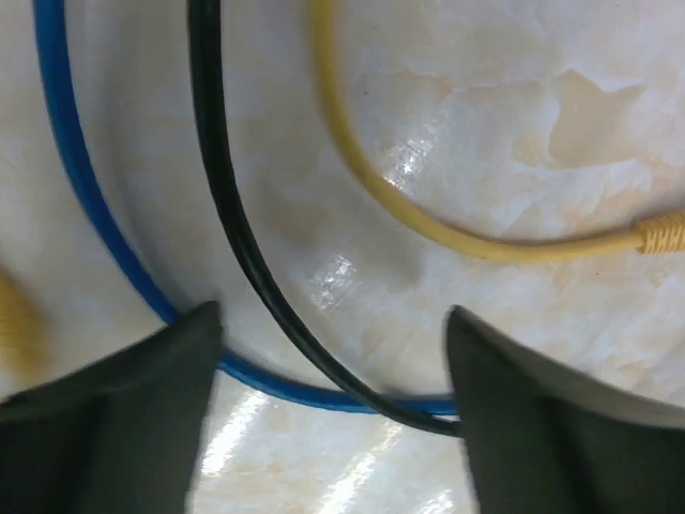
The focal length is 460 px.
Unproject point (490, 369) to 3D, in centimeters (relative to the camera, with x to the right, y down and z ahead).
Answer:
(3.3, 2.5, 10.5)

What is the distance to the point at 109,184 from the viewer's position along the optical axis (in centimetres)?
12.4

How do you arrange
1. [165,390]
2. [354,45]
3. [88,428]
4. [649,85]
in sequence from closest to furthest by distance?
[88,428] < [165,390] < [354,45] < [649,85]

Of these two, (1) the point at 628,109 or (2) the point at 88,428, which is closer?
(2) the point at 88,428

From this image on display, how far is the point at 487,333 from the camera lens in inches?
4.55

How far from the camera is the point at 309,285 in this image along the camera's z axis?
0.500ft

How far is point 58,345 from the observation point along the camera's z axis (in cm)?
14.3

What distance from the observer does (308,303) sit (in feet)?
0.51

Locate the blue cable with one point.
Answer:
[81,182]

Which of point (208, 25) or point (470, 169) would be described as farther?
point (470, 169)

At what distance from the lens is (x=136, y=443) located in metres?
0.09

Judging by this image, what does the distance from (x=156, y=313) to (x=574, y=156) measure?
0.14 metres

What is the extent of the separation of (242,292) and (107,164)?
0.06m

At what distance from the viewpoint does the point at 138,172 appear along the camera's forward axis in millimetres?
124

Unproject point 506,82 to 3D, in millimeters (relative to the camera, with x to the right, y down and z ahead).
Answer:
(47, -50, 134)

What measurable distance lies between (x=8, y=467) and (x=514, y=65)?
0.469 ft

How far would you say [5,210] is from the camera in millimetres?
121
